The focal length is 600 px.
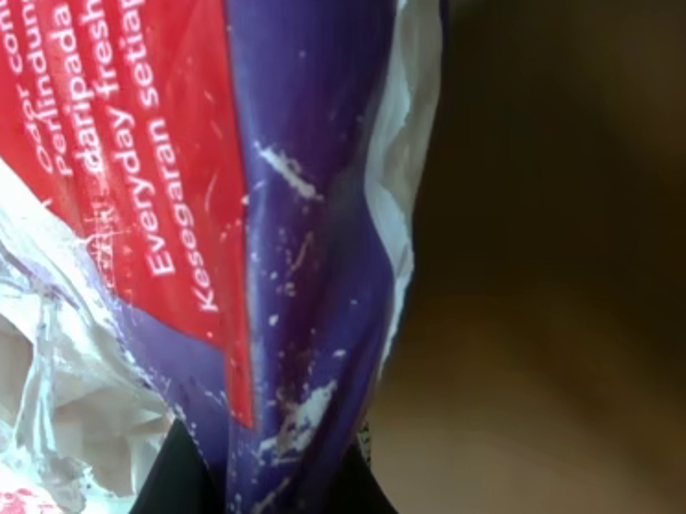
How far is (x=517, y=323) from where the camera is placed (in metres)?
0.200

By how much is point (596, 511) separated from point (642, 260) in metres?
0.074

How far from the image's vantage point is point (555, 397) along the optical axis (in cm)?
19.3

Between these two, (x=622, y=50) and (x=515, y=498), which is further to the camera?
(x=622, y=50)

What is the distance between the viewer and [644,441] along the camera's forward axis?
184mm

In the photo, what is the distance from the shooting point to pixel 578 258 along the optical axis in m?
0.200

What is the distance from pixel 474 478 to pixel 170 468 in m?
0.144

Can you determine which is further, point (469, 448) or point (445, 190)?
point (445, 190)

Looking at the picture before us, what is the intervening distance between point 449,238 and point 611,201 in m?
0.050

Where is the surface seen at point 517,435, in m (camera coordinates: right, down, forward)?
(0.051, 0.053, 0.193)

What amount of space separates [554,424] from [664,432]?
1.08 inches

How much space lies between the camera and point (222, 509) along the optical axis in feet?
0.215

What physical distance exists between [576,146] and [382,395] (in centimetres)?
10.3

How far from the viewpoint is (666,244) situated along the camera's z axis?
195 mm

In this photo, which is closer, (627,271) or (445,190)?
(627,271)

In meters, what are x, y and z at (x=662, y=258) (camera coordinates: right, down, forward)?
(0.093, 0.000, 0.194)

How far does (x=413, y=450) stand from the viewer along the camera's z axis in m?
0.199

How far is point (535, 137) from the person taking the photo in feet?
0.696

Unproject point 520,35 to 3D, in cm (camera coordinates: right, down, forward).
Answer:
(6.2, -7.9, 22.2)

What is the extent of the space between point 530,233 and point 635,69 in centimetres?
6.4

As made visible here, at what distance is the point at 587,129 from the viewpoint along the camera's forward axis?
0.685ft
